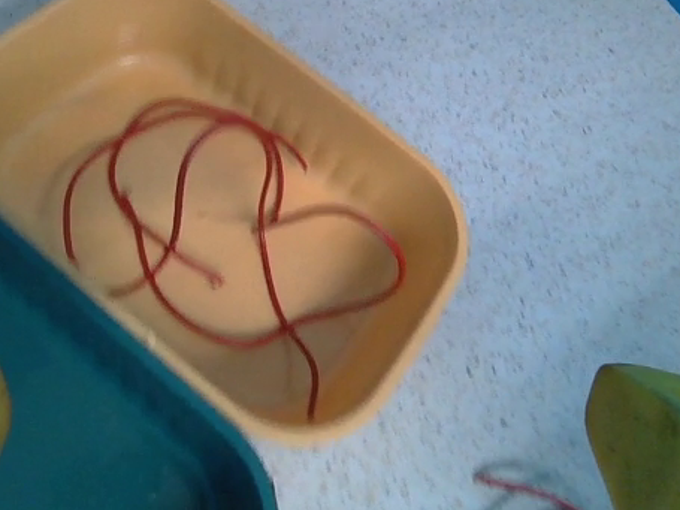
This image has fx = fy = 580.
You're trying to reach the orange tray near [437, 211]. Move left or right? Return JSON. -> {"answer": "right"}
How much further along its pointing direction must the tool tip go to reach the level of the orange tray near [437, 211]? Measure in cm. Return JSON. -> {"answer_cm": 19.6}
